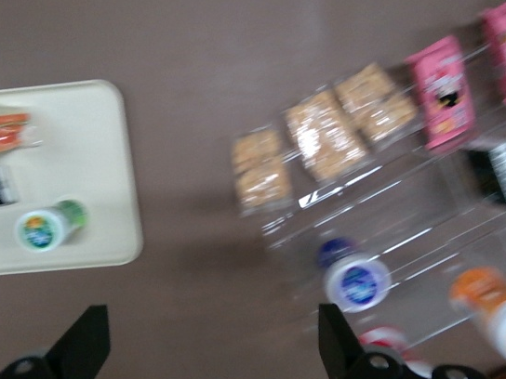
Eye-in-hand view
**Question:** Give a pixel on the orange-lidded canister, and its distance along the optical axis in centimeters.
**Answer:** (500, 309), 31.3 centimeters

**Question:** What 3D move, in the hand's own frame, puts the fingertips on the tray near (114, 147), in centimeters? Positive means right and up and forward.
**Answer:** (-17.0, +6.0, +36.6)

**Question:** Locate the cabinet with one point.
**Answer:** not found

